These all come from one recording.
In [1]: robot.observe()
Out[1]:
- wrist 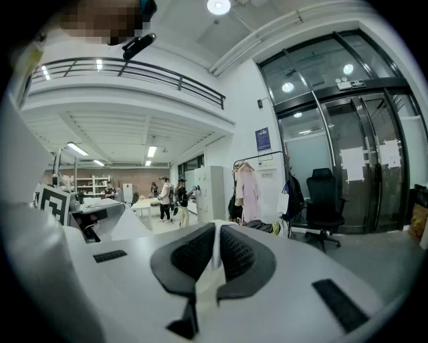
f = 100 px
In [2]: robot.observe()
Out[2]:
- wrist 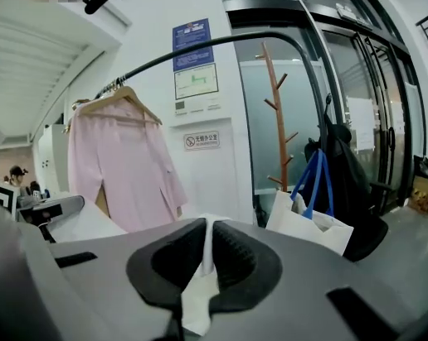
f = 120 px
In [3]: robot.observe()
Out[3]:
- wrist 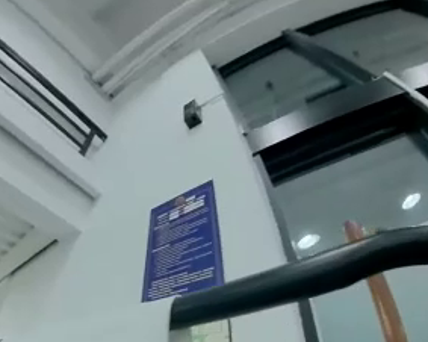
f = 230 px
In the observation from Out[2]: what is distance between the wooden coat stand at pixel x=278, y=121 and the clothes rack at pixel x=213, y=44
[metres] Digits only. 0.47
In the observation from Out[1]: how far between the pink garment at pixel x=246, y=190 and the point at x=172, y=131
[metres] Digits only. 2.50
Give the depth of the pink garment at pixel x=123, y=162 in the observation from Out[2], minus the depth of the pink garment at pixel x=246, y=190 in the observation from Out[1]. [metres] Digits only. -1.30
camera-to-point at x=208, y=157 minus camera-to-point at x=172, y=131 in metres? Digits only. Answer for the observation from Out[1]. 0.79
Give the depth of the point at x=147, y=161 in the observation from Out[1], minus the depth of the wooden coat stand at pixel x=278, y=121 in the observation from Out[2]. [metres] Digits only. 3.85
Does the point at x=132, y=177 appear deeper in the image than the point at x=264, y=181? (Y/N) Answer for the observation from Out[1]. Y
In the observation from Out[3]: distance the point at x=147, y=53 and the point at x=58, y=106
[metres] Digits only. 1.37
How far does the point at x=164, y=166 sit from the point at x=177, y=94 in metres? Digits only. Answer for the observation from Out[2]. 0.51
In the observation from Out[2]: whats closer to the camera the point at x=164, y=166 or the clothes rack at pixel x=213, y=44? clothes rack at pixel x=213, y=44
